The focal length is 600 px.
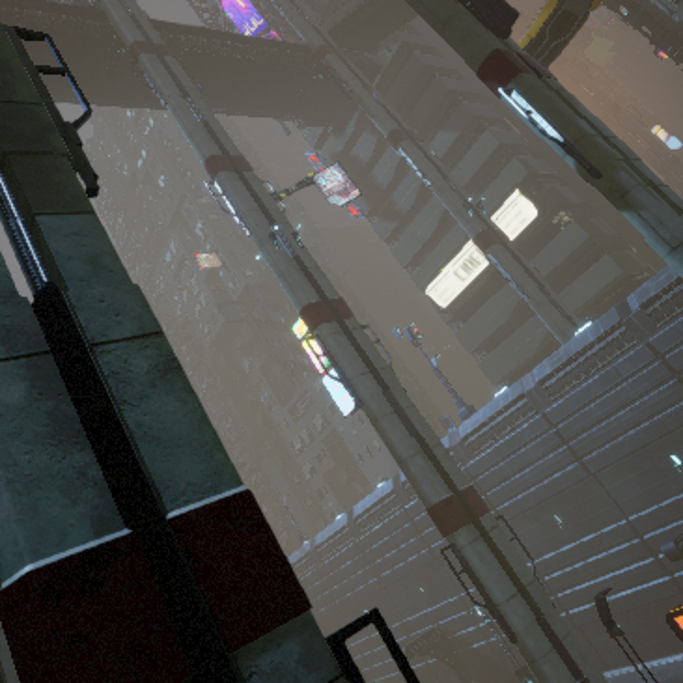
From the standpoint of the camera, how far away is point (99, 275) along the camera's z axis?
5809mm

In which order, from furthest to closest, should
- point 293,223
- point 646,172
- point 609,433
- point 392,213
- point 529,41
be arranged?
point 293,223 → point 392,213 → point 609,433 → point 529,41 → point 646,172

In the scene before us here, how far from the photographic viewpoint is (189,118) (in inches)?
1119

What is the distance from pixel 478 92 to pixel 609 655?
38934mm

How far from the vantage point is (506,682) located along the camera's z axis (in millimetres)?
36522

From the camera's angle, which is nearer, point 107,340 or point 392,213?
point 107,340

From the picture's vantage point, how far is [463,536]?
2085 cm

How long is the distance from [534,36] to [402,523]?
28.2 meters

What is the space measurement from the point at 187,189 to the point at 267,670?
7821cm

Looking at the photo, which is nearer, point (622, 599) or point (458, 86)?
point (622, 599)

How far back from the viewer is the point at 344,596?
45.5 metres

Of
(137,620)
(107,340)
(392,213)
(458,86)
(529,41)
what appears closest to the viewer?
(137,620)

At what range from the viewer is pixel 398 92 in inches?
1942

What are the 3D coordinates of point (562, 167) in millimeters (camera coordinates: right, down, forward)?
(15460, -12532, 47534)

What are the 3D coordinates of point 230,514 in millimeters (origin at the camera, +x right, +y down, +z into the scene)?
(-954, 1457, 4862)

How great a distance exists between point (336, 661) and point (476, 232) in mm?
33573

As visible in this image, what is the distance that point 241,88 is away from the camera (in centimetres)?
4247

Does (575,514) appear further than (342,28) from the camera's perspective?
No

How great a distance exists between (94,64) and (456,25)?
82.2 ft

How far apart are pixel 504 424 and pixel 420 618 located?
50.5 ft

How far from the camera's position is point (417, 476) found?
21654 mm

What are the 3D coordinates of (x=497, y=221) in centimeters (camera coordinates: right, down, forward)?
(1031, -823, 4446)

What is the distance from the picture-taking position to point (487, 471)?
116 ft
